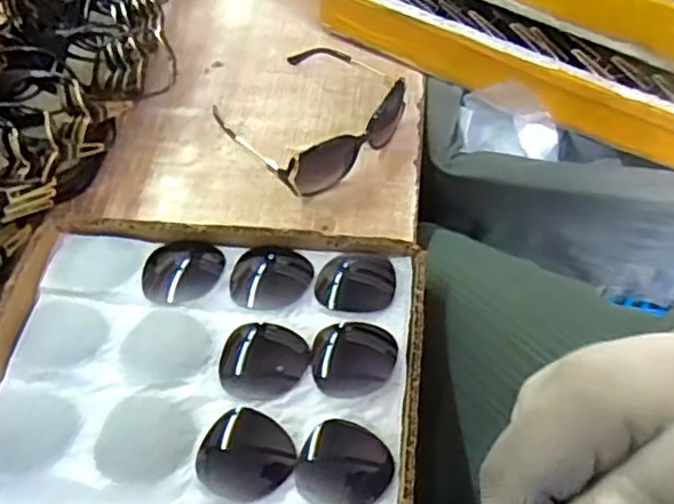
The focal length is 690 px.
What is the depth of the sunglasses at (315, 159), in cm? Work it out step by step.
Edge pixels: (276, 175), (403, 77)
Actual size ~ 14.3 cm
Size in pixels = sqrt((403 - 276)**2 + (175 - 77)**2) = 160 px
Distance from the camera = focal length * actual size / size in pixels = 690 * 14.3 / 160 = 61.7 cm
